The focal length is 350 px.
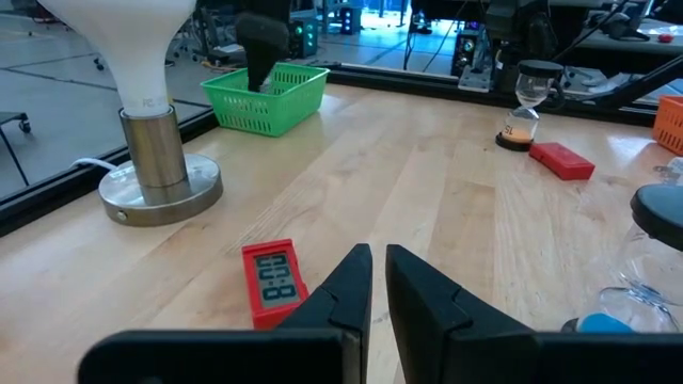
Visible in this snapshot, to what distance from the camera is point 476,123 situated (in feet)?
1.624

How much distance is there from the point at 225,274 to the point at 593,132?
0.516 meters

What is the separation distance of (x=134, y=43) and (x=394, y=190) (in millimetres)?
235

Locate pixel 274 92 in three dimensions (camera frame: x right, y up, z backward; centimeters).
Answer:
(-10.9, 16.3, -54.3)

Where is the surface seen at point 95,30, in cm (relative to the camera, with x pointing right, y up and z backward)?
(-15.4, 10.2, -21.1)

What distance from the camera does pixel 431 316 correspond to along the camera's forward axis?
2.58 inches

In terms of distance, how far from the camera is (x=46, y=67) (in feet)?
11.801

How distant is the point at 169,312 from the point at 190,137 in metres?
0.265

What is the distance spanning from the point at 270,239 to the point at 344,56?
428.5 cm

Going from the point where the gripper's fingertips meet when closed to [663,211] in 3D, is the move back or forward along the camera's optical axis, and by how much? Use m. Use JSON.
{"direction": "forward", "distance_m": 0.025}

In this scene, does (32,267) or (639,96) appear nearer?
(32,267)

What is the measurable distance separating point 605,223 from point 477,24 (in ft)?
2.684

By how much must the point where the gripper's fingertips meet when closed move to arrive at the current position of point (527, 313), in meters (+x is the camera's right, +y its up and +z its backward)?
(0.104, -0.054, -0.104)

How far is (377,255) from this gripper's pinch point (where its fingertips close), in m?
0.147

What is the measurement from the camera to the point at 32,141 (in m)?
2.195

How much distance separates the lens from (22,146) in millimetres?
2118

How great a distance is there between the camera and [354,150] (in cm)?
40.4

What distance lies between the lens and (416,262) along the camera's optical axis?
3.55 inches

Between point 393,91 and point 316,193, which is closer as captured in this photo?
point 316,193

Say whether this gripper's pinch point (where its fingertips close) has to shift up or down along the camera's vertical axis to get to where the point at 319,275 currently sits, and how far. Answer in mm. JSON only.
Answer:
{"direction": "down", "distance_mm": 35}

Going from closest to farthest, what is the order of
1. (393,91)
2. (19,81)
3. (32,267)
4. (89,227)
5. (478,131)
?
(32,267) → (89,227) → (478,131) → (393,91) → (19,81)

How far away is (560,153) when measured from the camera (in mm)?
380

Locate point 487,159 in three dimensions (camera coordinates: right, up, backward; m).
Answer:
(0.165, 0.042, -0.397)

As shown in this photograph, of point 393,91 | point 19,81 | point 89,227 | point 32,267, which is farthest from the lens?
point 19,81

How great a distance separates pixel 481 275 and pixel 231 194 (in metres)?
0.222

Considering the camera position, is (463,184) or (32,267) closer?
(32,267)

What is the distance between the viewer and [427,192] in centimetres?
33.1
